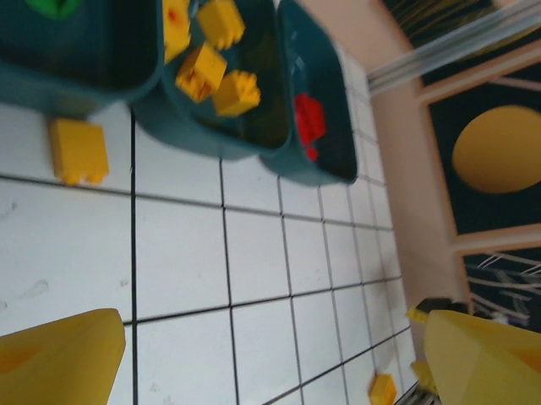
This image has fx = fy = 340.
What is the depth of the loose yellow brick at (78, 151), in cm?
23.8
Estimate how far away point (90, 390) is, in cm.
7.8
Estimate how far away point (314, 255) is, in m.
0.460
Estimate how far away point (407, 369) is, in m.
0.621
